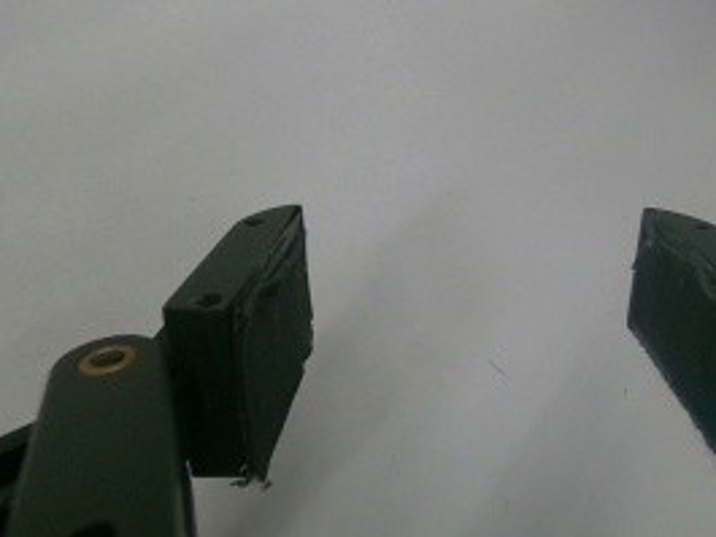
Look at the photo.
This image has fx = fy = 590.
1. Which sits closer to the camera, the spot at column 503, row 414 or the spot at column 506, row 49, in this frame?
the spot at column 503, row 414
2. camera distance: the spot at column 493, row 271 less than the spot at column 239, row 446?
no
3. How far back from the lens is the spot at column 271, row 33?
17.6 centimeters
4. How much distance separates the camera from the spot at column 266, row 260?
8.7 centimeters
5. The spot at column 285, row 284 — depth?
9.0 centimeters
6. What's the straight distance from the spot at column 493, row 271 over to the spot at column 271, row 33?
9.5 centimeters
